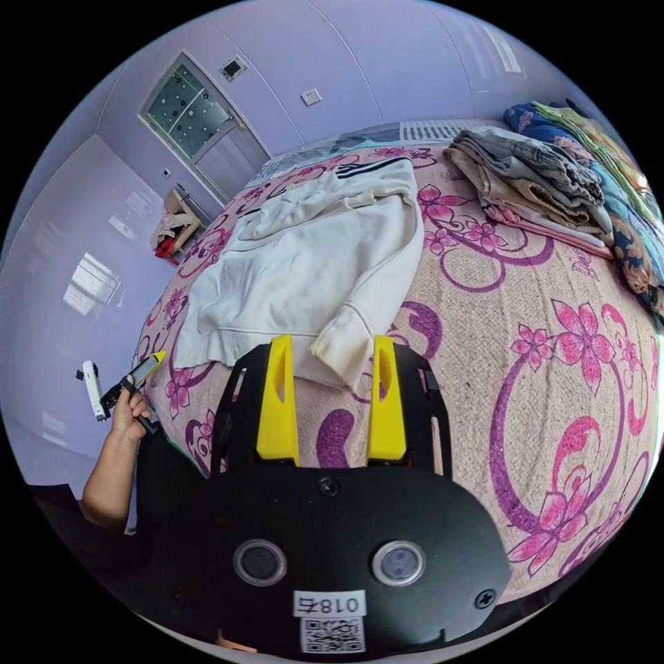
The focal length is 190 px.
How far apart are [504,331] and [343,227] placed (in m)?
0.258

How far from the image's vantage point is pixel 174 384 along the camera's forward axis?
319 millimetres

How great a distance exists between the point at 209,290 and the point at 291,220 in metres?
0.236

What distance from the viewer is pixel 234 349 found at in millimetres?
266

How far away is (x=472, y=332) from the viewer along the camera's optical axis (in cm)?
17.0

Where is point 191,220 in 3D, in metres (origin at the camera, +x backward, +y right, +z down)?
(-1.413, -1.414, -1.160)

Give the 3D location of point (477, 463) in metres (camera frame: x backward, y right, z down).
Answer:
(-0.119, 0.123, 0.107)

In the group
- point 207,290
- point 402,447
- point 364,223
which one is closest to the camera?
point 402,447

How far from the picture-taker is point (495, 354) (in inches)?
5.97

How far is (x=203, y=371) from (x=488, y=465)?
400 mm

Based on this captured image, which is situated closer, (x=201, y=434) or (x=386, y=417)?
(x=386, y=417)

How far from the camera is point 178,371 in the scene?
0.328 meters

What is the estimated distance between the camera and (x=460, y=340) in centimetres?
17.3

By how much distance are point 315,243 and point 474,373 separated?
0.906 ft

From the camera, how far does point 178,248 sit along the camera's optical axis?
1.419 meters

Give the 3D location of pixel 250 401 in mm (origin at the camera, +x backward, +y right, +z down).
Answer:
(-76, -35, 27)

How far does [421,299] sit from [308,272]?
15.8cm

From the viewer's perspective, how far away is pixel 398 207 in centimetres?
25.4

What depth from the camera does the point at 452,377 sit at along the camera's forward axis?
0.534ft

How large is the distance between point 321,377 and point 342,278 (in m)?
0.128

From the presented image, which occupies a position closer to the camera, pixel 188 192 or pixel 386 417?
pixel 386 417

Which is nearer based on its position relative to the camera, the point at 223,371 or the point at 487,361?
the point at 487,361

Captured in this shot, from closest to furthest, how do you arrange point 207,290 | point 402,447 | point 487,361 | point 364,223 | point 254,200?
point 402,447
point 487,361
point 364,223
point 207,290
point 254,200
